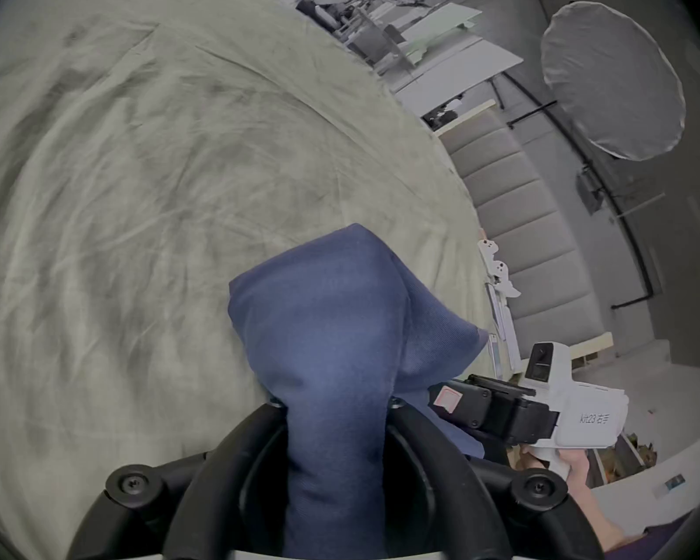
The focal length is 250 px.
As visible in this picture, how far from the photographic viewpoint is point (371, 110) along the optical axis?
0.407 meters

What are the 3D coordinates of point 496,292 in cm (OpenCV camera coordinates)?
(47.4, 4.1, 72.1)

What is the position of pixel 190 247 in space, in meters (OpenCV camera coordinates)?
(-0.071, -0.015, 0.095)

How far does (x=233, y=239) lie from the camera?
4.49 inches

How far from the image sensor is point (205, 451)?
71mm

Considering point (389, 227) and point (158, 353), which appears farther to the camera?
point (389, 227)

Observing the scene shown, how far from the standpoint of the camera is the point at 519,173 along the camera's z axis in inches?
32.31

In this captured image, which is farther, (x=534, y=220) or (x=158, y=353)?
(x=534, y=220)

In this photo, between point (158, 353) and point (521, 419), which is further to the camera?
point (521, 419)

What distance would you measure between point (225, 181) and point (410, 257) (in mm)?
208

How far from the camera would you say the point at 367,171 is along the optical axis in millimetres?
268

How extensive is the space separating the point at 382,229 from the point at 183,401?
217 millimetres

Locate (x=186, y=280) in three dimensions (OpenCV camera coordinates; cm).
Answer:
(-6.9, 0.0, 9.0)

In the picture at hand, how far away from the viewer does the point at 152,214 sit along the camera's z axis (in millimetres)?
84

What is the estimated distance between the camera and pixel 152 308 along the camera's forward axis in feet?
0.249

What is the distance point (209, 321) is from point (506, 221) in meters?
1.050

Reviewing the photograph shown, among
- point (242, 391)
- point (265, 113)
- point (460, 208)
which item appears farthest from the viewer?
point (460, 208)

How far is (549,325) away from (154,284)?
101.2cm

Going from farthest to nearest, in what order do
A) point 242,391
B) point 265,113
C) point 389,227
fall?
point 389,227
point 265,113
point 242,391

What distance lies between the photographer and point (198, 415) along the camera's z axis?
0.075 meters

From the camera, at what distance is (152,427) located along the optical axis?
60mm

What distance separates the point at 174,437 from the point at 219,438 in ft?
0.060

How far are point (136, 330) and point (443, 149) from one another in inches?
49.00
